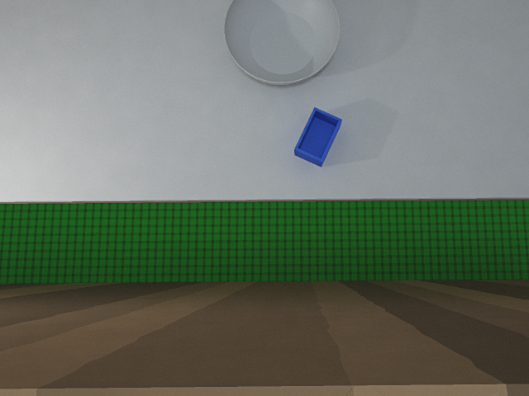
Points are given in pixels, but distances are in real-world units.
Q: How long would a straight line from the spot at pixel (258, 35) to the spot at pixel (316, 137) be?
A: 24.5 cm
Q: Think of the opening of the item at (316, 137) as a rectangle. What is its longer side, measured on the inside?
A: 8.1 cm
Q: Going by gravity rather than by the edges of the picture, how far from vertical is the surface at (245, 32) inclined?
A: 51 deg
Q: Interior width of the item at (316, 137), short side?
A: 4.8 cm
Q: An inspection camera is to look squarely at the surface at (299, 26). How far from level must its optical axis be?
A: 90 deg
